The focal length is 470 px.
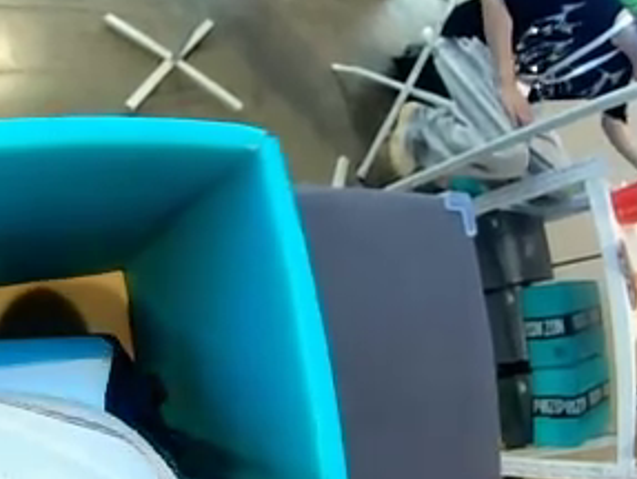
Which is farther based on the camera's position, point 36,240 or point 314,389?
point 36,240

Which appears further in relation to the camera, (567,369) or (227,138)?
(567,369)

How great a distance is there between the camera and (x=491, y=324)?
4.352 feet

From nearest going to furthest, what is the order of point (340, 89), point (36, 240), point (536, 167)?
point (36, 240), point (536, 167), point (340, 89)

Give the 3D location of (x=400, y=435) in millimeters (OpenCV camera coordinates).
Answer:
(65, 138, 316)

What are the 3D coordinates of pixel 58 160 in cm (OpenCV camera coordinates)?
(-5.6, -2.0, 9.3)

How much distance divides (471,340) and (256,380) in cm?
31.5

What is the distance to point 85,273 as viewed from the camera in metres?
0.199

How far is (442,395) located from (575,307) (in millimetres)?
1049

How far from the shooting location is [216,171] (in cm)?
12.3

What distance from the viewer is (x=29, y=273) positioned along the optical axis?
17.1 cm

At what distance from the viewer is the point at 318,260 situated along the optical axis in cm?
30.9

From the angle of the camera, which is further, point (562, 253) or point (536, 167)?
point (562, 253)

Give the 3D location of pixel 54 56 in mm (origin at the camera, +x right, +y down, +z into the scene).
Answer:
(-641, -521, 1025)

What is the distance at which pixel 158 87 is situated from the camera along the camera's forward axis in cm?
117.3

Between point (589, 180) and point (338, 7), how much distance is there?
1.250m

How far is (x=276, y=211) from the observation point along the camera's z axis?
11.5 centimetres

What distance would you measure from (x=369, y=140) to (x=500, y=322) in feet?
2.420

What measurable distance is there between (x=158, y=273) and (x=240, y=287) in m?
0.064

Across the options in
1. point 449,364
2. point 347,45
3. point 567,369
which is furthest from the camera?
point 347,45

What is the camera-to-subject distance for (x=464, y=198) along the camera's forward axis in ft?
1.435

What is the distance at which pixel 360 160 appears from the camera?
1.552 meters
